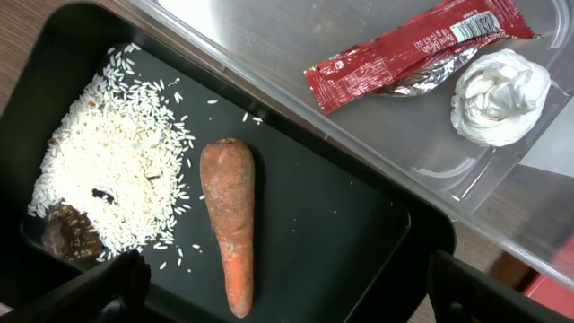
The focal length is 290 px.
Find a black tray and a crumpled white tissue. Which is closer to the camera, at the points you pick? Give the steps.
Black tray: at (359, 232), depth ≈ 21.5 cm
Crumpled white tissue: at (500, 85), depth ≈ 16.0 cm
Comparison: 16.0 < 21.5
Answer: crumpled white tissue
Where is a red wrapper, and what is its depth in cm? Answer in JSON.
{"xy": [404, 53], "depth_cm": 17.5}
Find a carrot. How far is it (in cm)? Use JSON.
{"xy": [228, 224], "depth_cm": 18.4}
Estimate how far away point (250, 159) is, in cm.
18.5
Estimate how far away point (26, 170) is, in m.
0.197
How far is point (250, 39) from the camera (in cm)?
19.5
